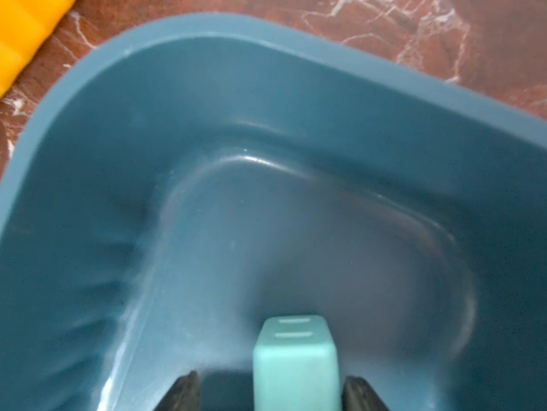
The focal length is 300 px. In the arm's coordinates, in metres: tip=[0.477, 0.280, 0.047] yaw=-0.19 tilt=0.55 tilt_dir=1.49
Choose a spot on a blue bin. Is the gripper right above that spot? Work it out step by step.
Blue bin: pixel (241, 175)
Going straight down, the gripper lands at: (269, 389)
Error right in the image ≈ -0.015 m
Error up in the image ≈ 0.071 m
Image right, in the arm's axes = (cos(yaw), sin(yaw)) = (cos(-0.19), sin(-0.19)) = (0.982, -0.189)
Image up, in the arm's axes = (-sin(yaw), cos(yaw)) = (0.189, 0.982)
Move = error right · image right + error up · image up = -0.015 · (0.982, -0.189) + 0.071 · (0.189, 0.982) = (-0.001, 0.073) m
Goal = tip + move = (0.477, 0.280) + (-0.001, 0.073) = (0.476, 0.353) m
Length of the move = √((-0.001)² + 0.073²) = 0.073 m
Lined up (within 0.02 m)? 0.073 ≥ 0.02, so no
